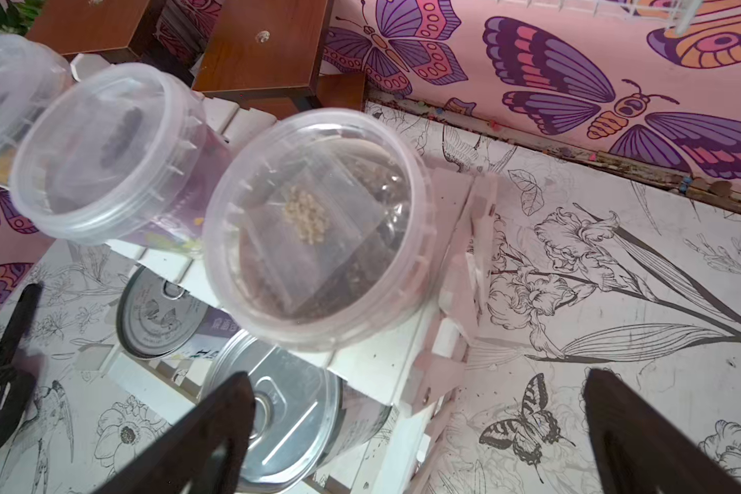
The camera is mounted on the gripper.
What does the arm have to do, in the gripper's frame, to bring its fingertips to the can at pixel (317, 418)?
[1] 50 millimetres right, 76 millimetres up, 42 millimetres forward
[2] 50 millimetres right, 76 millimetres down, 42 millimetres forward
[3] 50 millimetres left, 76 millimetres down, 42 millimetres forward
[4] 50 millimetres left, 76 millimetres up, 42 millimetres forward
3
